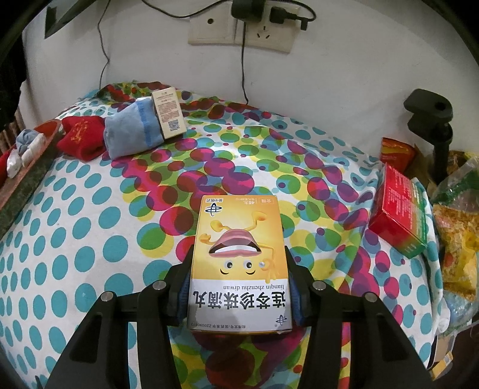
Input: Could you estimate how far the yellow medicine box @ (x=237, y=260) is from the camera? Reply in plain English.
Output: It's 3.6 in away.
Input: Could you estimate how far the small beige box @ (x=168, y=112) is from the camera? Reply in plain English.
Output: It's 7.2 in away.
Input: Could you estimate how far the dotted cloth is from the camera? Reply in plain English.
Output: It's 5.2 in away.
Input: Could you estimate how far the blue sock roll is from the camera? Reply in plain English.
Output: It's 6.4 in away.
